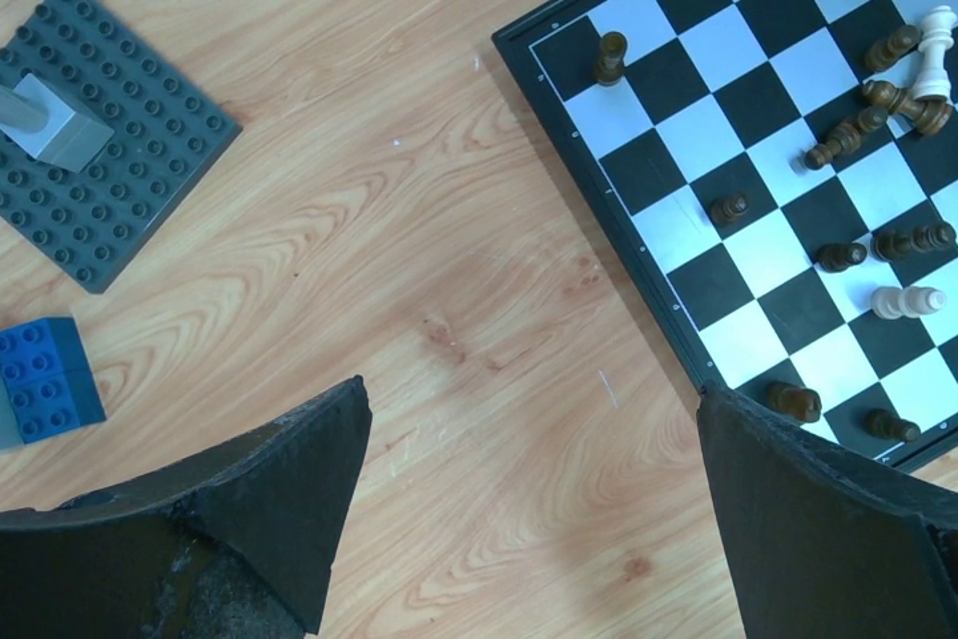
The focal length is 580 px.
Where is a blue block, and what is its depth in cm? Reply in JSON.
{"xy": [40, 352], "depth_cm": 31.2}
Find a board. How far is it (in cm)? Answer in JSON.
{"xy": [737, 89], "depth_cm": 30.6}
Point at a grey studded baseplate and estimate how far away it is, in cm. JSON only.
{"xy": [87, 213], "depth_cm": 32.3}
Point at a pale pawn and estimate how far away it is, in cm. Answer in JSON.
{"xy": [898, 302], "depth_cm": 28.3}
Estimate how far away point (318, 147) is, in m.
0.33
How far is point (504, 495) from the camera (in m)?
0.33
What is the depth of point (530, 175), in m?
0.33
